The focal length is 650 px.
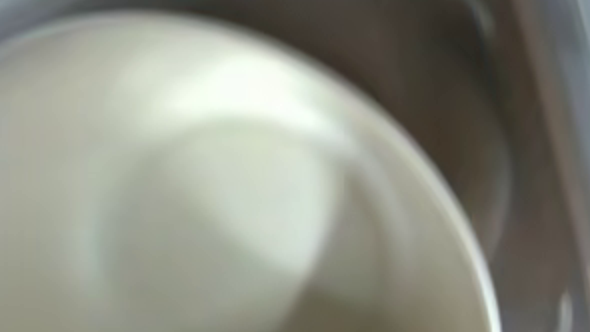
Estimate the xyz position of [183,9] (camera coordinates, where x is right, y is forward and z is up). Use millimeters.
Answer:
(-36, 217, 51)

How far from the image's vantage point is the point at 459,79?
19.8cm

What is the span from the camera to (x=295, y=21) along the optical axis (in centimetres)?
20.7

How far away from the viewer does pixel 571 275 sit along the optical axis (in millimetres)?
205

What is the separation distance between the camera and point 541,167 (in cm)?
19.8

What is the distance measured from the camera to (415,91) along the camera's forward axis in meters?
0.203

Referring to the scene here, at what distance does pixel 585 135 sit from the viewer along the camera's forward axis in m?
0.192

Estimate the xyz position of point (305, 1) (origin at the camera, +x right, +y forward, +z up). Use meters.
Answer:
(0.004, 0.205, 0.051)

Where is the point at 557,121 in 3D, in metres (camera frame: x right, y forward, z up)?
(0.080, 0.193, 0.014)

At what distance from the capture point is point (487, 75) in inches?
7.68

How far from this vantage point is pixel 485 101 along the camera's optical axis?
197 millimetres

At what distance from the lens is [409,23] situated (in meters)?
0.198
